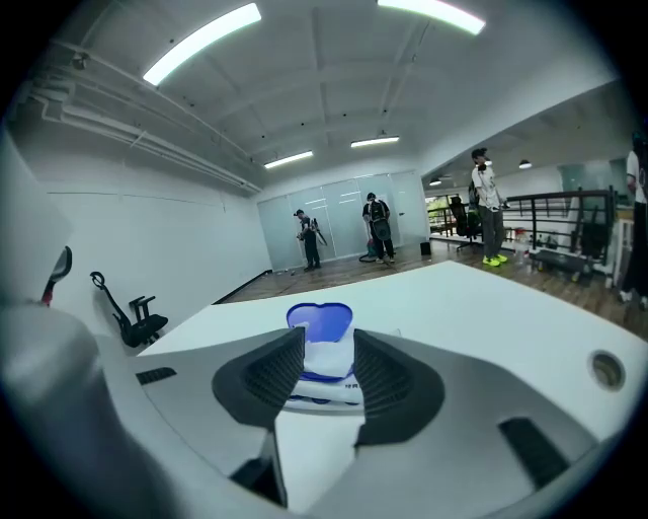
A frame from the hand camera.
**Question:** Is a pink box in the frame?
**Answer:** no

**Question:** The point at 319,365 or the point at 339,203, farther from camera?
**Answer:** the point at 339,203

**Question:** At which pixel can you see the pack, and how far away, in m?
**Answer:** 321,384, 0.13 metres

